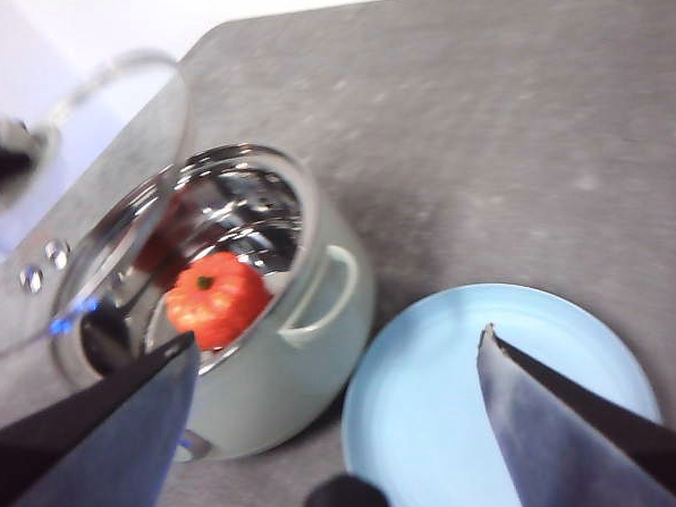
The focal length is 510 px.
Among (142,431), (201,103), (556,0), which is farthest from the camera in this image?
(201,103)

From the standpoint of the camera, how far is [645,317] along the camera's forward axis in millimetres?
354

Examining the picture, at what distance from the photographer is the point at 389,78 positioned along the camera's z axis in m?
0.653

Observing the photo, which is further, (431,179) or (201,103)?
(201,103)

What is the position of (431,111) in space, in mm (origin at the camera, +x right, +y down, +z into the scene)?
(106, -161, 579)

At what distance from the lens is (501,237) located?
1.446 ft

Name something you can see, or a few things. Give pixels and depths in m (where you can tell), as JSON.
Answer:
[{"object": "orange pumpkin", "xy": [217, 296], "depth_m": 0.389}, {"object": "steamer", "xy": [296, 349]}, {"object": "plate", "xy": [421, 417], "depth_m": 0.087}]

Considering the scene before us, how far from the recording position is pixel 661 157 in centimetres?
42.2

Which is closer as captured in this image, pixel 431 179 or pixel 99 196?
pixel 431 179

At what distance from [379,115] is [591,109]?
0.232 metres

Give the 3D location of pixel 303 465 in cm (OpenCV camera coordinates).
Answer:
(-0.6, 3.9, 9.6)

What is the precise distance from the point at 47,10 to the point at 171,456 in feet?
4.839

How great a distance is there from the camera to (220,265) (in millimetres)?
408

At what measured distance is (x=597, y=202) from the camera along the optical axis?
42.2 cm

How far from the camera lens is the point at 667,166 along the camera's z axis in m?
0.416

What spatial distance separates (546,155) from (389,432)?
44.6cm

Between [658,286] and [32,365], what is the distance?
63.5cm

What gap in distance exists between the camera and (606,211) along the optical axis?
41.4 cm
